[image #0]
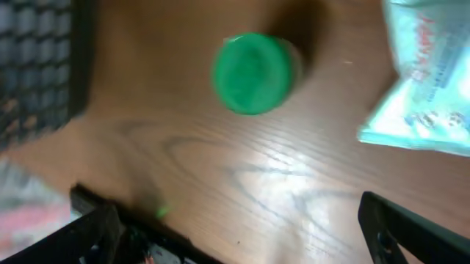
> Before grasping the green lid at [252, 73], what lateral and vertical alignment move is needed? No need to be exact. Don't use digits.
one centimetre to the right and four centimetres up
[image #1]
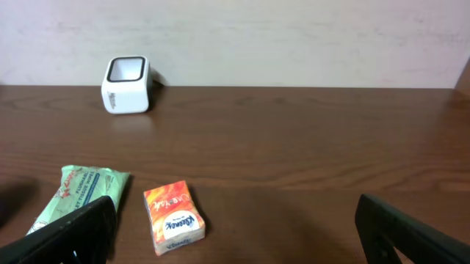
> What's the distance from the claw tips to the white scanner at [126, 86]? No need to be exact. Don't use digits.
forty-three centimetres
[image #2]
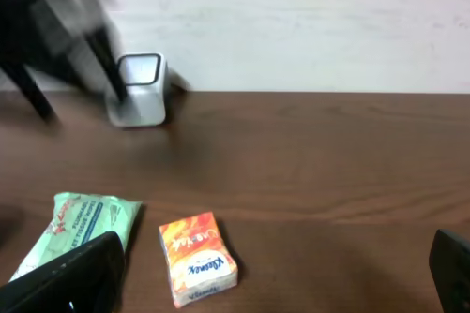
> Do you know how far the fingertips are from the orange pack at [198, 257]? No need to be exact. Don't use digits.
seventeen centimetres
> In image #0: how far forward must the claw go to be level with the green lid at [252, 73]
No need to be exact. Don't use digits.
eleven centimetres
